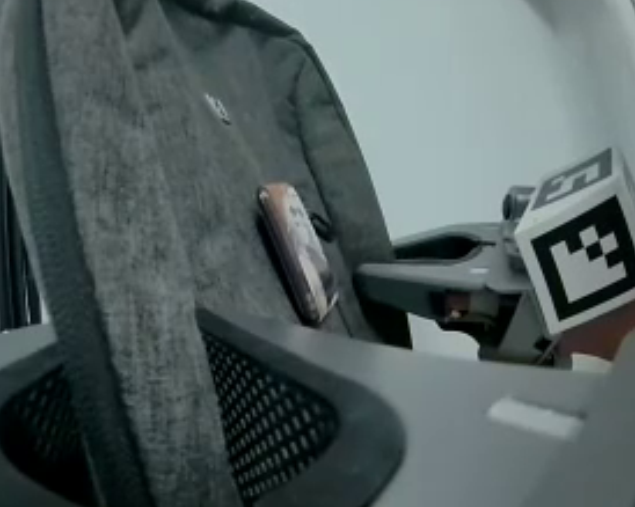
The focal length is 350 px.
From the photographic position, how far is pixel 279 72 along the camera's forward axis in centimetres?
26.8

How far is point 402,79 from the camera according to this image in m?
0.762

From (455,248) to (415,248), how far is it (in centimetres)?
3.1

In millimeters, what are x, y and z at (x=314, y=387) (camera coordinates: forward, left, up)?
(81, 0, -29)

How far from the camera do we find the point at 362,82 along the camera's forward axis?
0.707m

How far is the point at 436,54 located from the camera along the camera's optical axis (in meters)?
0.819

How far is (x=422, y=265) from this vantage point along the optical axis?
0.897 feet

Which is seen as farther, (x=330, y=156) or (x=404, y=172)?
(x=404, y=172)

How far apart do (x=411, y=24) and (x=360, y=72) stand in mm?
234

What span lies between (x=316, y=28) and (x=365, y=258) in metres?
0.571

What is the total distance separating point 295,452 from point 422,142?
79.9 centimetres

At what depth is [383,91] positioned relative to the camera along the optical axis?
736 millimetres

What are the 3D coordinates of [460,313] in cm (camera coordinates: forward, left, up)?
(25.5, -9.4, -4.1)

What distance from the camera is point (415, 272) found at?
26.3 cm

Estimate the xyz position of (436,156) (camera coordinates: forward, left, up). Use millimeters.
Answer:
(817, -275, 202)

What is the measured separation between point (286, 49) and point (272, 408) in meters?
0.273

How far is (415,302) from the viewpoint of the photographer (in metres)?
0.268

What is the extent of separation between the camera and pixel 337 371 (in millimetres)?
86

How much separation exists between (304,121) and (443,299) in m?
0.165
